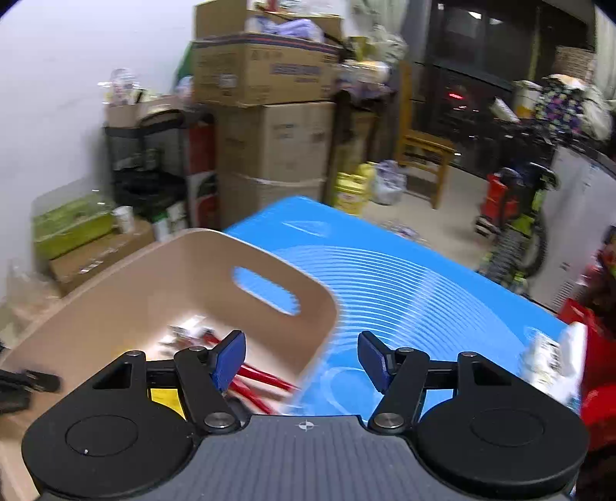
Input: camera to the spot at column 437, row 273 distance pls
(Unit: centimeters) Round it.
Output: About 49 centimeters.
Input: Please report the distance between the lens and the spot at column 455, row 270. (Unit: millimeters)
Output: About 506 millimeters.
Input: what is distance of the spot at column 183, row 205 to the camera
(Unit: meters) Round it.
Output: About 1.09 meters.
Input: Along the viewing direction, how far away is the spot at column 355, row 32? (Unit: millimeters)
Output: About 1404 millimeters.
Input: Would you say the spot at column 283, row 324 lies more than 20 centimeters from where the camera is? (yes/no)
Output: Yes.
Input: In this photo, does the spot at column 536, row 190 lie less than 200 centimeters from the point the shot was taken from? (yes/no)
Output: Yes.
